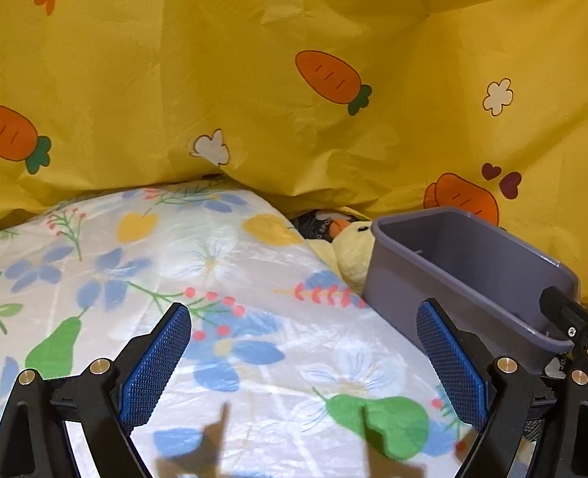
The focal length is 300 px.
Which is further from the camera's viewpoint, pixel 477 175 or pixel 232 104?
pixel 477 175

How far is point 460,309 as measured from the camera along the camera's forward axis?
21.1 centimetres

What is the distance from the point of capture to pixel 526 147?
1.153 ft

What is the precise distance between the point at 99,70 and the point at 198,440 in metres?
0.40

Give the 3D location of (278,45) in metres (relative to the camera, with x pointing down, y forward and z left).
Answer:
(-0.314, 0.409, 0.028)

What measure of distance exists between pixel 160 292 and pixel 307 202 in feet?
1.20

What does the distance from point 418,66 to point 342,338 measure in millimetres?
510

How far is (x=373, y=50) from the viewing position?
0.45 metres

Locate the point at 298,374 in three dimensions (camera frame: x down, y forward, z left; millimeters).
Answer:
(111, 227, -3)

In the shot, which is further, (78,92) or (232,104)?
(232,104)

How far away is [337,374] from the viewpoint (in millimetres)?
229

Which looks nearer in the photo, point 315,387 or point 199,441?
point 199,441

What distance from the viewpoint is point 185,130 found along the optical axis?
350mm

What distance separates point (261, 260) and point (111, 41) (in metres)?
0.33

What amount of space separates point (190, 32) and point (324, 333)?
365 mm

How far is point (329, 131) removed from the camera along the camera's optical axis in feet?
1.74

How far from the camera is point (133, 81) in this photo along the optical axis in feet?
0.94

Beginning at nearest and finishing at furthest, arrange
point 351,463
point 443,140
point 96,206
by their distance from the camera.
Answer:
point 351,463 → point 96,206 → point 443,140

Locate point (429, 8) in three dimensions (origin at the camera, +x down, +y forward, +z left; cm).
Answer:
(-43.9, 39.6, -25.8)

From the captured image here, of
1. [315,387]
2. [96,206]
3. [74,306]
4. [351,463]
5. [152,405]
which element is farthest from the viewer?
[96,206]

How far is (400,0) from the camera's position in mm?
379

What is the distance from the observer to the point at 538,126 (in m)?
0.32

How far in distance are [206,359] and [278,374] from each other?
0.201 ft
